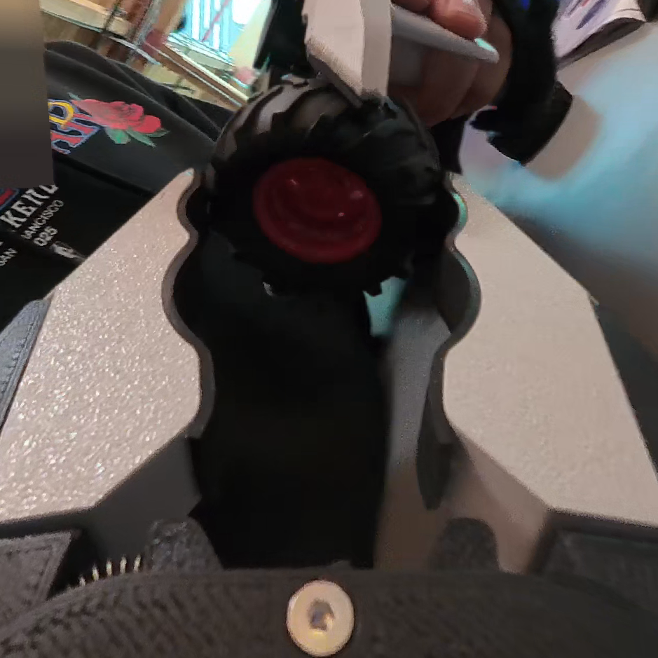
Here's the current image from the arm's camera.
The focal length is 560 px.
Please report the distance between the lens and the spot at 600,326.
1: 3 inches
2: 2 inches
-> 1
Quick one: the spot at 349,272 or the spot at 12,602, which is farther out from the camera?
1: the spot at 349,272
2: the spot at 12,602
-> 1
How far from the camera would you say the spot at 319,45 is?
1: 5 inches
2: 3 inches
-> 1
What distance separates the spot at 301,99 from the camera?
1: 4 inches
2: 7 inches
3: 11 inches
-> 1
For this image, determine the depth of the spot at 165,375.
1: 1 inch
2: 3 inches
-> 2
Depth to the spot at 279,326, please.
1: 7 inches
2: 12 inches
-> 2
Roughly how far is the spot at 12,602 from the spot at 165,375 in the actual scene?
1: 2 inches
2: 1 inch
-> 2
